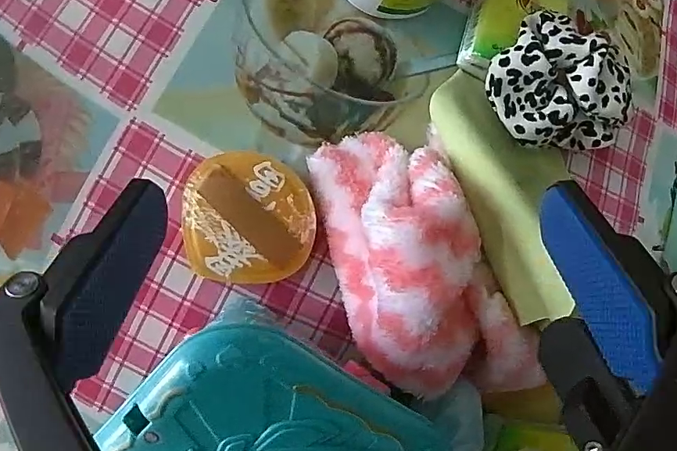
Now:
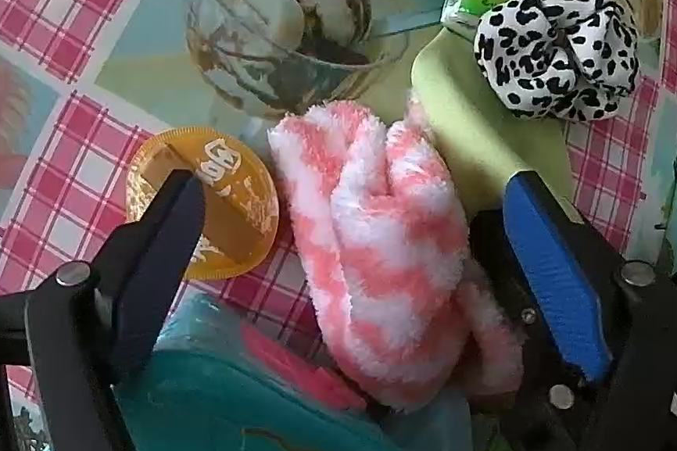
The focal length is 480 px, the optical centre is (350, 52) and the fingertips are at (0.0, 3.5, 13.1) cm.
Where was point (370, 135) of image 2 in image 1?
[395, 160]
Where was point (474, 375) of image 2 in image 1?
[484, 372]
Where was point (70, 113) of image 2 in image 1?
[129, 137]
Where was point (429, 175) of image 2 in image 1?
[443, 190]
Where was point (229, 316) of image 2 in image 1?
[269, 317]
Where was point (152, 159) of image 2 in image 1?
[207, 177]
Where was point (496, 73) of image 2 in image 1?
[504, 107]
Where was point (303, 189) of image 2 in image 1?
[338, 207]
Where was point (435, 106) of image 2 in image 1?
[451, 136]
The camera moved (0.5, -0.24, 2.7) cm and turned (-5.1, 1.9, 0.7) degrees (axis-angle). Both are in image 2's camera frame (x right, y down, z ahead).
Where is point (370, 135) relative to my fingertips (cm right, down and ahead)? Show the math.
Match in image 1: (395, 160)
Lens distortion: small
Without the rotation = (395, 160) rotated by (5.1, -1.9, -0.7) degrees = (379, 115)
Parallax in y = 115 - 135 = -20 px
Pixels from centre = 115 - 52 = 63 px
Depth = (focal length * move down - pixels from centre * move ahead) / parallax = (480 * (-0.24) - 63 * 2.7) / (-20) = (-115.2 - 170.1) / (-20) = -285.3 / (-20) = 14.3 cm
Right of the camera = (x - centre x) * depth / focal length = (370 - 350) * 14.3 / 480 = 0.6 cm
Down from the camera = (y - centre y) * depth / focal length = (135 - 52) * 14.3 / 480 = 2.5 cm
Offset = (right, down, depth) - fingertips = (0.6, 2.5, 14.3) - (0.0, 3.5, 13.1) = (0.6, -1.0, 1.2) cm
Would the fingertips close on that exact spot? maybe
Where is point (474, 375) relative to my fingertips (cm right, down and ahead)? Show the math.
Match in image 1: (484, 372)
Lens distortion: large, but it has little effect on this depth
Without the rotation = (484, 372) rotated by (5.1, -1.9, -0.7) degrees = (464, 310)
Parallax in y = 310 - 375 = -65 px
Pixels from centre = 310 - 52 = 258 px
Depth = (focal length * move down - pixels from centre * move ahead) / parallax = (480 * (-0.24) - 258 * 2.7) / (-65) = (-115.2 - 696.6) / (-65) = -811.8 / (-65) = 12.5 cm
Right of the camera ~ 4.0 cm
Down from the camera ~ 10.4 cm
Offset = (right, down, depth) - fingertips = (4.0, 10.4, 12.5) - (0.0, 3.5, 13.1) = (4.0, 6.9, -0.6) cm
Would the fingertips close on that exact spot? no
